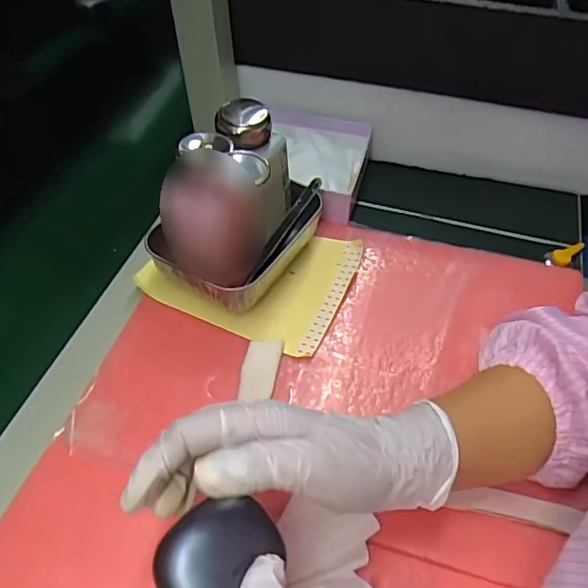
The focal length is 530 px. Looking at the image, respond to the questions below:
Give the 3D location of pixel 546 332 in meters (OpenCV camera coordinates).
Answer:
(0.152, 0.023, 0.318)

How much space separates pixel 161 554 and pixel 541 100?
1.513 feet

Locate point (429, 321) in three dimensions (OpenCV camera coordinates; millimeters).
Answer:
(107, 22, 417)

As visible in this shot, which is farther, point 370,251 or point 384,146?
point 384,146

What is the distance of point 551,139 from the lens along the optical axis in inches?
19.27

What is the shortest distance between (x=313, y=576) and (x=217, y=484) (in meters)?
0.12

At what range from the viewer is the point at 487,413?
311 mm

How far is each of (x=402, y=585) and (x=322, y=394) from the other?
127mm

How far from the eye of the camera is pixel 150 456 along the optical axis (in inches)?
9.97

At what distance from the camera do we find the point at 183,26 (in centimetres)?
45.7

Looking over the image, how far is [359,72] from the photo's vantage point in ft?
1.62

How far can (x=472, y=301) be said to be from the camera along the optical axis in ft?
1.44

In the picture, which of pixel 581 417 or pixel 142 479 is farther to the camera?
pixel 581 417

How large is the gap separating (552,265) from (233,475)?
36.7 centimetres

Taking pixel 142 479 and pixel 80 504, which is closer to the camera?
pixel 142 479

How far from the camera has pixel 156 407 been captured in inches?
14.64

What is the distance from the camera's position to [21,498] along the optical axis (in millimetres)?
332

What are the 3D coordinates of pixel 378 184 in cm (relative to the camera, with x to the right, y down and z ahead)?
(9.3, -12.1, 58.2)

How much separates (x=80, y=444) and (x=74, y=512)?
44 millimetres

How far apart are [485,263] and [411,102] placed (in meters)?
0.17

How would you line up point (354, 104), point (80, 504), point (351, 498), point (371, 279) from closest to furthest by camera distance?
point (351, 498)
point (80, 504)
point (371, 279)
point (354, 104)

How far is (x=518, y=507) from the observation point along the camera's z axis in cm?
33.0

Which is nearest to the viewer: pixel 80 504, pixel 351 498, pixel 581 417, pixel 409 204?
pixel 351 498
